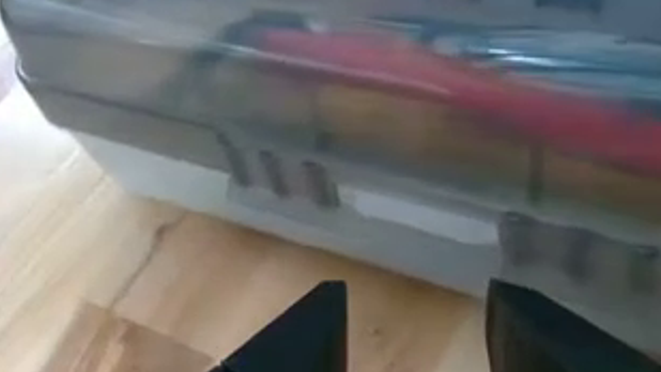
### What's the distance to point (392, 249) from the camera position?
13.1 cm

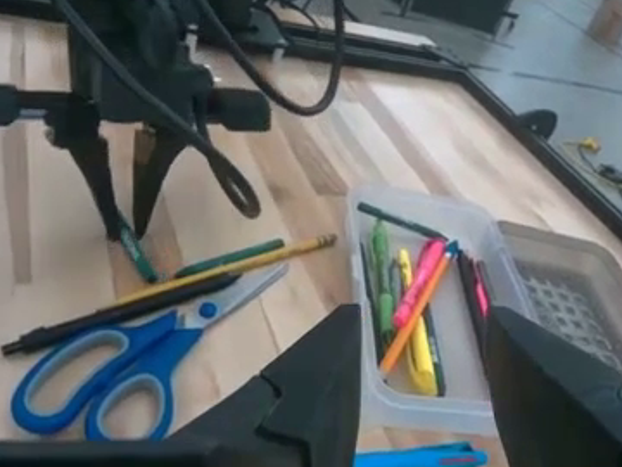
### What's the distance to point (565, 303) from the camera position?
47.7 cm

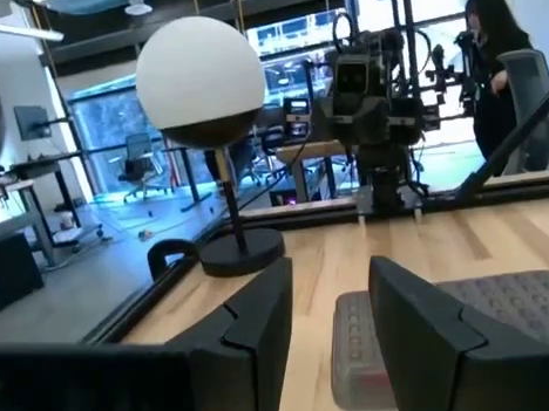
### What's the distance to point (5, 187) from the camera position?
344.1 cm

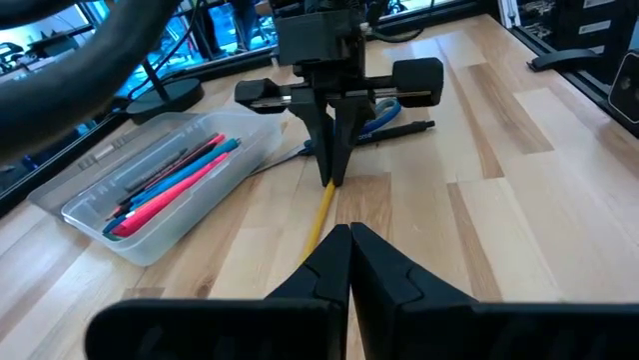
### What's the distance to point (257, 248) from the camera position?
26.1 cm

